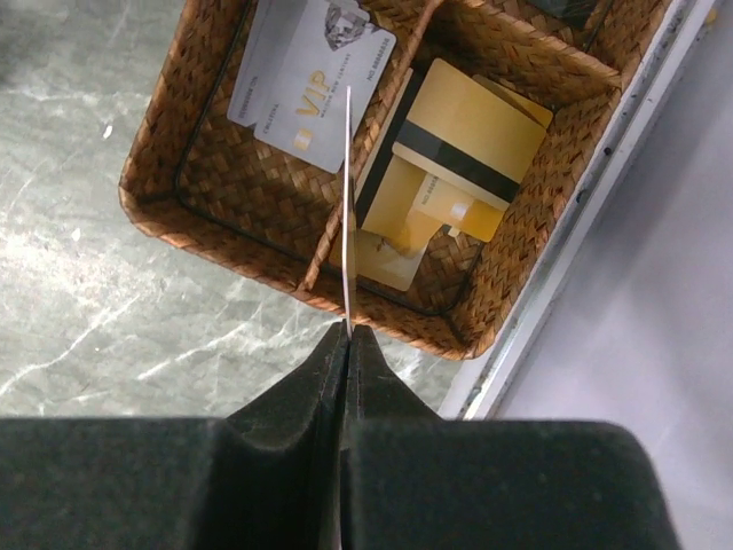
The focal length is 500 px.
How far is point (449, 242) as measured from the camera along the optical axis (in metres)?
0.310

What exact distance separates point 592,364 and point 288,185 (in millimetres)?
212

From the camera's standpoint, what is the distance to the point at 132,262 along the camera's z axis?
0.310 metres

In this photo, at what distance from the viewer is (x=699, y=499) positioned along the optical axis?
195mm

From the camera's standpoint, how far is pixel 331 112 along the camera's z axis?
28.9cm

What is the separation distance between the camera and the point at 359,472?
0.031 m

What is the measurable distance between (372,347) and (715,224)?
8.63 inches

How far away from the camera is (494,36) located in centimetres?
23.8

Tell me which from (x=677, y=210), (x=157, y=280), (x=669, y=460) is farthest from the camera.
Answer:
(x=157, y=280)

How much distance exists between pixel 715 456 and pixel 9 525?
0.239m

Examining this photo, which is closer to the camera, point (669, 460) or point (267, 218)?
point (669, 460)

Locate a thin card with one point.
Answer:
(348, 264)

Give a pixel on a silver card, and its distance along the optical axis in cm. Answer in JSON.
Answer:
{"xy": [310, 69], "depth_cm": 28.4}

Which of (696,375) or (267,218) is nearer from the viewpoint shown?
(696,375)

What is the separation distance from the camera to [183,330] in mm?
320

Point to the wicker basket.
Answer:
(209,229)

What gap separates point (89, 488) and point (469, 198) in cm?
28.7

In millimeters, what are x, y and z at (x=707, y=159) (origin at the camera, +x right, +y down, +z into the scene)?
(187, -63, 269)

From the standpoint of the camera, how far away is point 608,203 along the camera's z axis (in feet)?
1.107

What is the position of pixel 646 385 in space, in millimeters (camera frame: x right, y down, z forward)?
(140, 55, 246)
